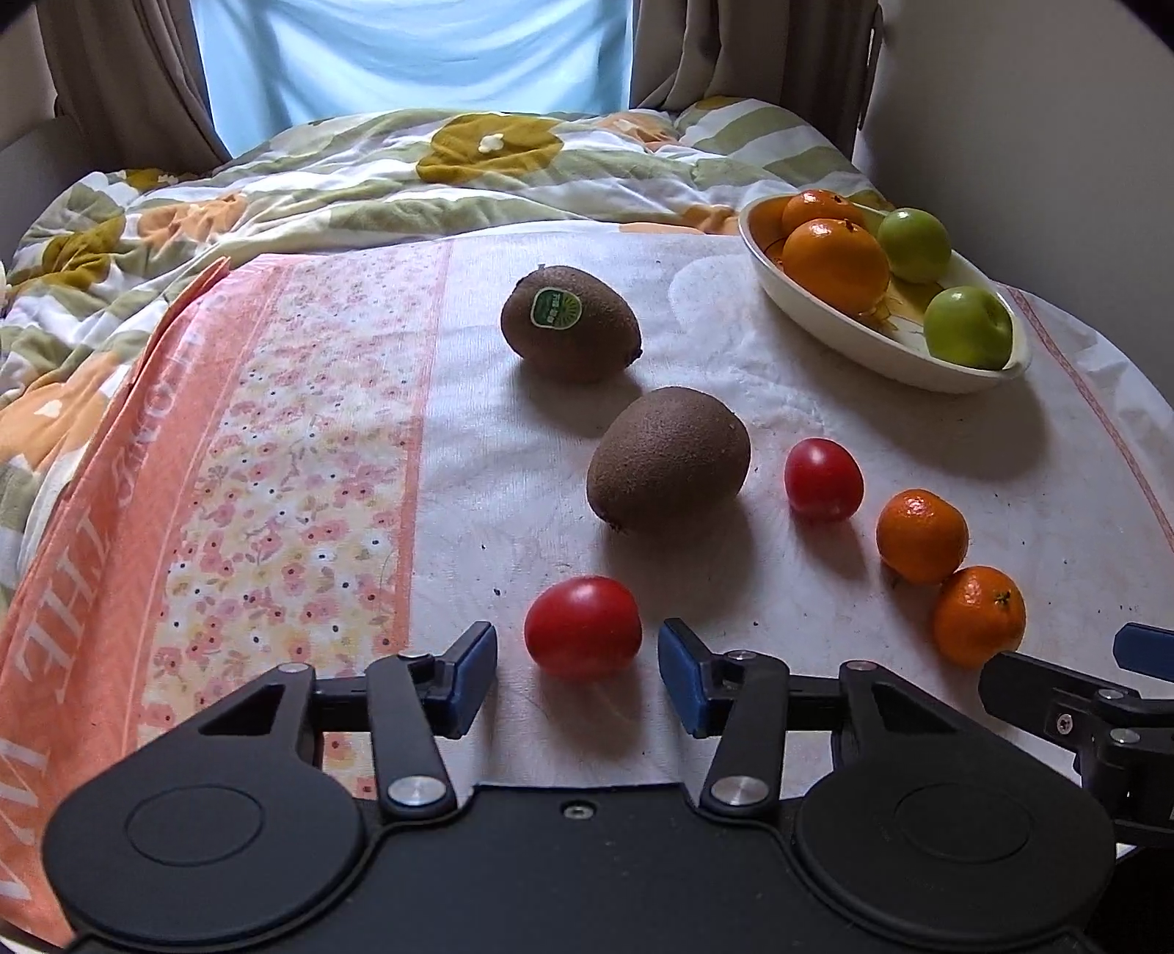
Operator: If a point cloud filter discards everything beyond a cutoff distance, which of the sticker located at column 556, row 310 or the red tomato located at column 580, row 630 could survive while the other is cut?
Robot: The red tomato
Operator: When pixel columns are numbered from the left, which object has the smaller column index, the small orange fruit located at column 980, row 614 or the red tomato located at column 580, row 630?
Robot: The red tomato
Operator: To centre the small orange fruit located at column 980, row 614 in the shot, which way should the camera pan, left or right?
Robot: Right
Operator: If a grayscale depth render shows close things white and distant things black, which would be blacker, the sticker located at column 556, row 310 or the red tomato located at column 580, row 630?
Robot: The sticker
